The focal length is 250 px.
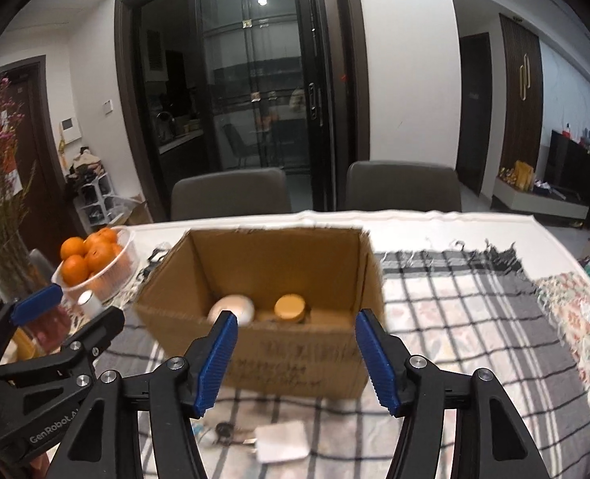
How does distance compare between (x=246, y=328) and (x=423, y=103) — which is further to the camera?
(x=423, y=103)

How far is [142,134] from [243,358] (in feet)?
5.920

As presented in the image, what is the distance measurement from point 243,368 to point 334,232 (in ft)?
0.596

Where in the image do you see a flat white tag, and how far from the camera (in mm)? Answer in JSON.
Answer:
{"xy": [282, 441], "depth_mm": 190}

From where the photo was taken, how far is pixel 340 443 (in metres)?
0.197

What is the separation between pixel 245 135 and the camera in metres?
1.438

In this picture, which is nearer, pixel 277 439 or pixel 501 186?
pixel 277 439

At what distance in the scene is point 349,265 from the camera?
0.308 metres

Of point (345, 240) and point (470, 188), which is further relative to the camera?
point (470, 188)

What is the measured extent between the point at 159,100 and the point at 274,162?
1847mm

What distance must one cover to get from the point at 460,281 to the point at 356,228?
276 mm

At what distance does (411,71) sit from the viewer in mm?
1016

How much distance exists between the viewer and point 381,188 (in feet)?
2.165

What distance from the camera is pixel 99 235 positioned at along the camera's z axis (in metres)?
0.437

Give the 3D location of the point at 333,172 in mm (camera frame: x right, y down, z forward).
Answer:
(253, -439, 1555)

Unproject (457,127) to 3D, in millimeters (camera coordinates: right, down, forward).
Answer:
(1000, -709, 1150)

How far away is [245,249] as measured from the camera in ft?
1.038

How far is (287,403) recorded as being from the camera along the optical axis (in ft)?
0.814
